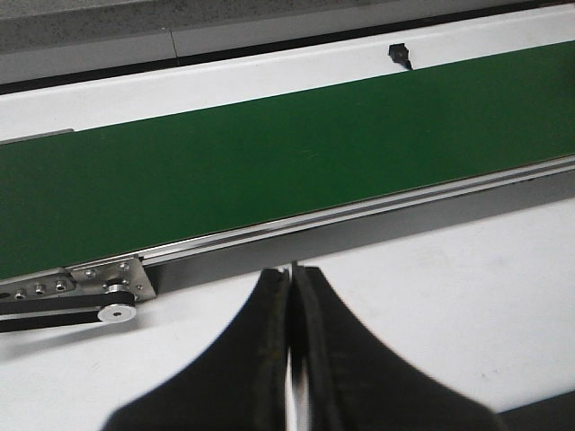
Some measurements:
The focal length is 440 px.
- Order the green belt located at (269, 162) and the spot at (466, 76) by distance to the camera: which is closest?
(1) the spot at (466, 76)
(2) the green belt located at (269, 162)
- (2)
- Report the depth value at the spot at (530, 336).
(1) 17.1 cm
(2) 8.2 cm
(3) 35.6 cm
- (3)
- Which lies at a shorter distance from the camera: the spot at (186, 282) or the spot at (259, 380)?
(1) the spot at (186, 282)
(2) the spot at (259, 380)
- (2)
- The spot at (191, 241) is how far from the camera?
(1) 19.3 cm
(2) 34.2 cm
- (2)
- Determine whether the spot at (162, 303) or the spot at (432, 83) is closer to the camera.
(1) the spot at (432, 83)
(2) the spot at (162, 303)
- (2)
